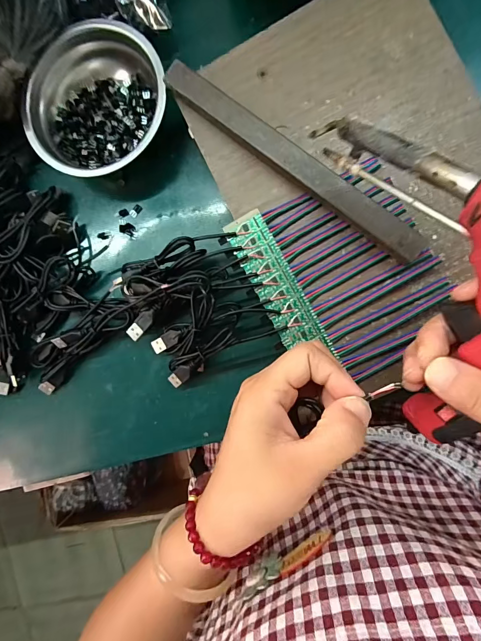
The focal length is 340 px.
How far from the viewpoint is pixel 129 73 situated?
300mm

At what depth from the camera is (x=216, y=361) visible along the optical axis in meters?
0.309

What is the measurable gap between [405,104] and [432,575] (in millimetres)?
307

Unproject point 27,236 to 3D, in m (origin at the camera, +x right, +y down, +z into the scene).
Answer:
(-0.194, -0.077, 0.308)

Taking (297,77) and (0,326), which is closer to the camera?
(297,77)

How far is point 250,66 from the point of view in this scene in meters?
0.270

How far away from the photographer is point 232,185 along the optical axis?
0.275 m

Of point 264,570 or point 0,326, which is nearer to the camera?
point 264,570

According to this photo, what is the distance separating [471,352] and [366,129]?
131 mm

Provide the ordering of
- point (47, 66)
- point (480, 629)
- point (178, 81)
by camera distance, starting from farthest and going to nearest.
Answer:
point (47, 66) → point (178, 81) → point (480, 629)

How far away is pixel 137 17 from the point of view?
284mm

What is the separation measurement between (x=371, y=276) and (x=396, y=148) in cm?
10.4

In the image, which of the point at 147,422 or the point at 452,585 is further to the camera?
the point at 147,422

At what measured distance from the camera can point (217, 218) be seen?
0.308 metres

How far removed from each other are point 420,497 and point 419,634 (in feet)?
0.354

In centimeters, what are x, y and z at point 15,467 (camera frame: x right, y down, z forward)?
(-22.4, 14.6, 33.5)

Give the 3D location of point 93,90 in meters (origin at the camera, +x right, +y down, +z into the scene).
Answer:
(-0.140, -0.219, 0.321)

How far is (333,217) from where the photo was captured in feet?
0.853

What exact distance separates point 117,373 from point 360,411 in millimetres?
233

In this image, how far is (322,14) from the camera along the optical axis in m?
0.262

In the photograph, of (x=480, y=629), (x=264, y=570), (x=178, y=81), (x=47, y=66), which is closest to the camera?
(x=480, y=629)

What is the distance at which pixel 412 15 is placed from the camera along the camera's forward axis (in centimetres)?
25.3

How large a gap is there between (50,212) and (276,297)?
23.3 centimetres
